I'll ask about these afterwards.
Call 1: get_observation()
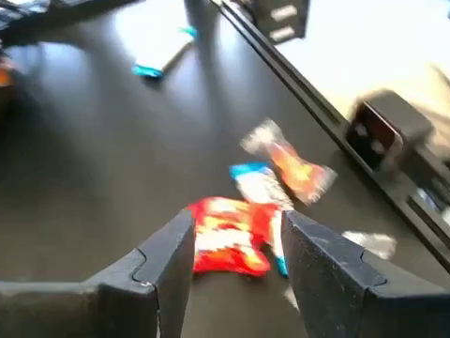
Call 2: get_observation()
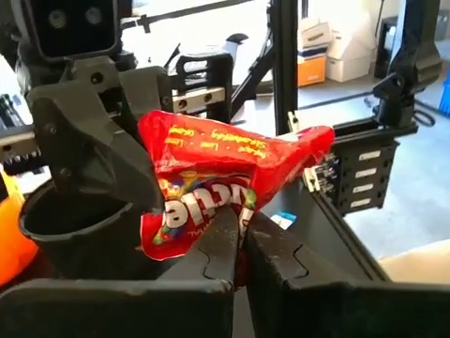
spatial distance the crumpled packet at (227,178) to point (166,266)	38.1 centimeters.
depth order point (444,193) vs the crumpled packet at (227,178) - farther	Point (444,193).
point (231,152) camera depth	10.3 centimeters.
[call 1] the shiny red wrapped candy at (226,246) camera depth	20.4 centimeters.
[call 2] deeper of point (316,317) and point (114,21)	Point (114,21).
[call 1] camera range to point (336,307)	6.7 centimeters.
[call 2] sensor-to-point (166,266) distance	44.9 centimeters.
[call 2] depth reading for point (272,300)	6.4 centimeters.
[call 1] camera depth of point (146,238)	23.3 centimeters.
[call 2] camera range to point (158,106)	15.8 centimeters.
